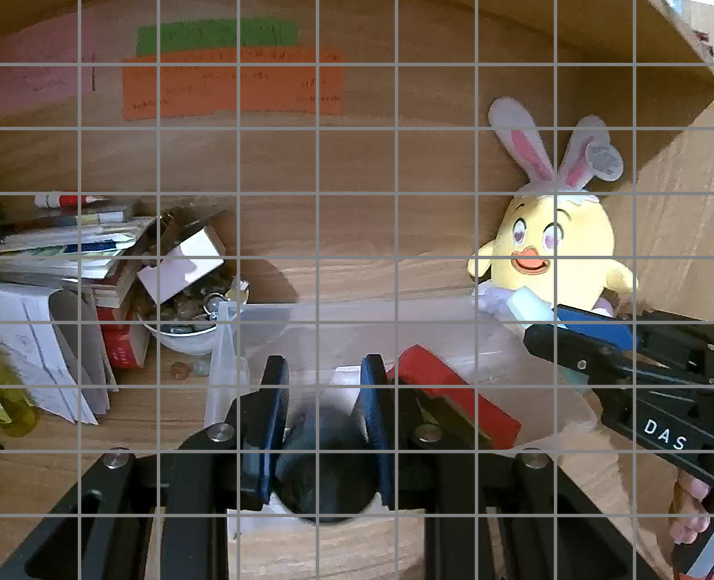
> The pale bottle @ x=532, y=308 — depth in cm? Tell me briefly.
Roughly 18.1 centimetres from the viewpoint.
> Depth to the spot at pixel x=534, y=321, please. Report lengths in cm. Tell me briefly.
It's 17.8 centimetres away.
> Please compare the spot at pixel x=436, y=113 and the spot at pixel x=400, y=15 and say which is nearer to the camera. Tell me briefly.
I'd say the spot at pixel x=400, y=15.
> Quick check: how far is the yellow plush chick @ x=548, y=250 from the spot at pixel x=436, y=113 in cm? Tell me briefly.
It's about 18.2 centimetres.
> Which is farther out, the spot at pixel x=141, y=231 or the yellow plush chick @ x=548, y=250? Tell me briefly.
The yellow plush chick @ x=548, y=250 is deeper.
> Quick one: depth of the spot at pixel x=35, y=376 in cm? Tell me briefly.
Estimated at 18.4 centimetres.
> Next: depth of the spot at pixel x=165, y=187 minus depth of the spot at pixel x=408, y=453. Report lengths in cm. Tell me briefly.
Around 21.4 centimetres deeper.
